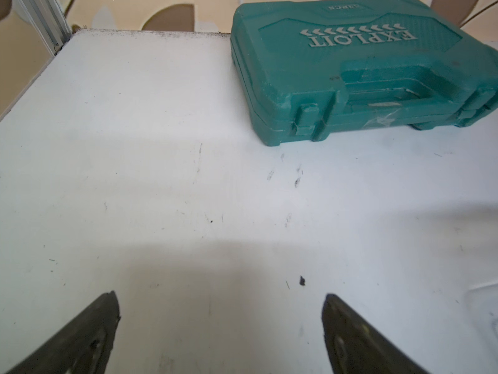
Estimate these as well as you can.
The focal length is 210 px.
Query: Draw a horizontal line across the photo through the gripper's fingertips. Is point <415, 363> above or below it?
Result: In the photo, point <415, 363> is below the gripper's fingertips.
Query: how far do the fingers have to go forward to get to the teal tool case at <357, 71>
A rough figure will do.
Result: That'd be 16 centimetres.
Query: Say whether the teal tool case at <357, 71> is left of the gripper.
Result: No
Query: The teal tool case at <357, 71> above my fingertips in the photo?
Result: Yes.
